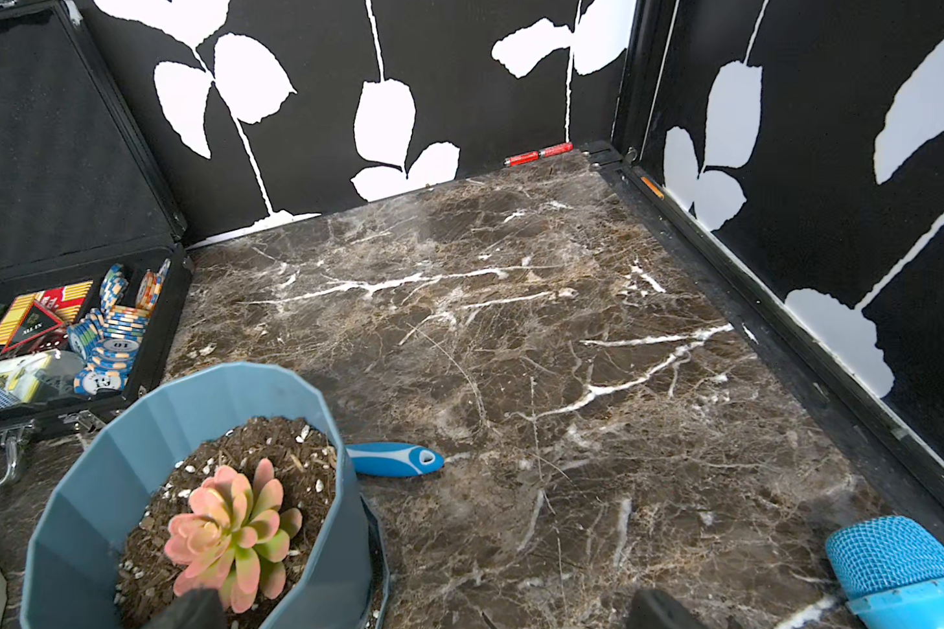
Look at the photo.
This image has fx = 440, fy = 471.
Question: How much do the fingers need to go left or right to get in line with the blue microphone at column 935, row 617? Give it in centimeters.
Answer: Roughly 22.4 cm right.

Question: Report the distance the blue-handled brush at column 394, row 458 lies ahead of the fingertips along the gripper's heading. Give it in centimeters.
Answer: About 18.4 cm along the axis.

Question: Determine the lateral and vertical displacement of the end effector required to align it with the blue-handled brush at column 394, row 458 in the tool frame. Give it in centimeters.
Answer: To line the gripper up with the blue-handled brush at column 394, row 458 in its own frame, it should move 2.0 cm left and 11.0 cm down.

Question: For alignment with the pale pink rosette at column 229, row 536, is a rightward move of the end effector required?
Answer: No.

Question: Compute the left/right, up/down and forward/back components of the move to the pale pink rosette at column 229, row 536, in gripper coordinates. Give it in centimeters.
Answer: The hand-frame displacement from the fingertips to the pale pink rosette at column 229, row 536 is 8.7 cm left, 6.7 cm down and 7.9 cm forward.

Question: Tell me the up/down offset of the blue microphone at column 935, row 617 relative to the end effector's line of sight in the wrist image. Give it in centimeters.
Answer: Move 9.1 cm down.

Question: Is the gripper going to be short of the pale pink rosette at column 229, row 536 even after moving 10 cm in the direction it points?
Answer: No.

